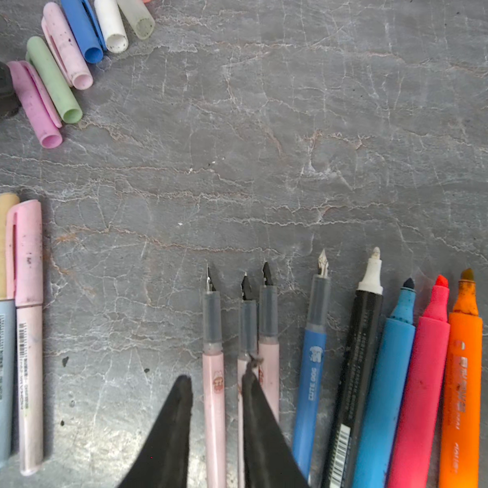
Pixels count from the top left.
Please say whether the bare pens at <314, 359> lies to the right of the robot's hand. Yep.
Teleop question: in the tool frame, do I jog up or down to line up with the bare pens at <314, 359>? You'd move down.
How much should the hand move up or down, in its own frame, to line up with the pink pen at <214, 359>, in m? Go 0.037 m down.
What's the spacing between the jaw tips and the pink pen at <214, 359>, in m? I'd put it at 0.059 m.
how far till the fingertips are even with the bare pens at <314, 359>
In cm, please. About 4.8 cm.
